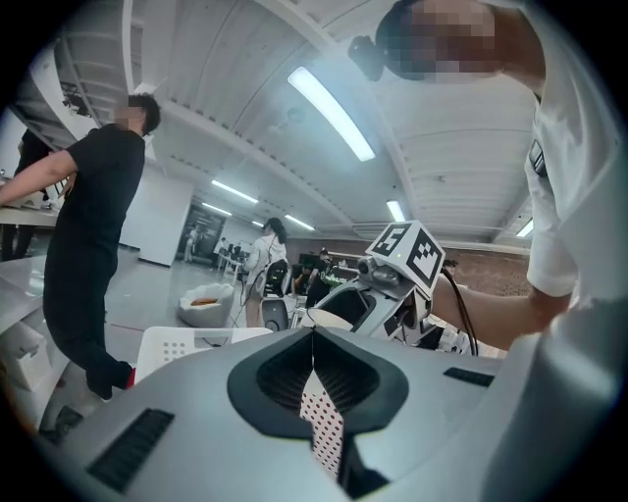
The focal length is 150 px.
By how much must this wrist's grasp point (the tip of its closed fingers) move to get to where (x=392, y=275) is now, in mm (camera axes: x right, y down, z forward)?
(86, -27, 50)

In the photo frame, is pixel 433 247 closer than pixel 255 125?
Yes

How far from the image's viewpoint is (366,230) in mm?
4495

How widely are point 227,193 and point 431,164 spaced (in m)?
5.306

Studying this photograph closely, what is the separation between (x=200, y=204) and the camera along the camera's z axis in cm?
446.6

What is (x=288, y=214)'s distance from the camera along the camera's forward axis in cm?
481.0

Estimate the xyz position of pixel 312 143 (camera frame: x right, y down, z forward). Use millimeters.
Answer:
(1, -1664, 1965)

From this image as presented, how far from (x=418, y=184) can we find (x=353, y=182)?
1.186 m

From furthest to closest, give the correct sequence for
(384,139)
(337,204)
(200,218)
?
(200,218) > (337,204) > (384,139)

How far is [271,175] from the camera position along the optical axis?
308.3 cm

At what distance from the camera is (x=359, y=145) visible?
1.391 meters

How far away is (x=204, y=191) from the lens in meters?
4.311

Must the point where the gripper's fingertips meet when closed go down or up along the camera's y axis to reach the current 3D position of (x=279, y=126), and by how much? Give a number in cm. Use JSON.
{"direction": "up", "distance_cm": 186.0}

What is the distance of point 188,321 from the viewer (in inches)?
60.74

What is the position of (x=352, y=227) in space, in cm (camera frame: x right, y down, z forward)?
(125.8, -77.2, 451.4)

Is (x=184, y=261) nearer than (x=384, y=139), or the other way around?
(x=384, y=139)

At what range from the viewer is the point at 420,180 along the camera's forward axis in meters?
2.009

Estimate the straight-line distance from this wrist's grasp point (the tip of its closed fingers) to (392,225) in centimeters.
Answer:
15.9

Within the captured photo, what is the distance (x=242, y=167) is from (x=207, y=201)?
2.635 metres

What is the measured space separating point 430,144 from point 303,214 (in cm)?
400.8

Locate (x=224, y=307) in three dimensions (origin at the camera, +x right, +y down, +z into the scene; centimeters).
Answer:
(-127.3, 79.3, 189.3)

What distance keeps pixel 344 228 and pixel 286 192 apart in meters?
2.254

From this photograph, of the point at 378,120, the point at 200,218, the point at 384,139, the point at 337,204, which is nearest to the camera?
the point at 378,120

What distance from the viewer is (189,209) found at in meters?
4.296

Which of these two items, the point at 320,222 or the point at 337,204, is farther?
the point at 320,222

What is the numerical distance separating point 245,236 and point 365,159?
178.07 inches

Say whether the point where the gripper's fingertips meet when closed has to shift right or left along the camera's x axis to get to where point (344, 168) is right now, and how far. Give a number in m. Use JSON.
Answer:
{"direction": "right", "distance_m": 0.554}
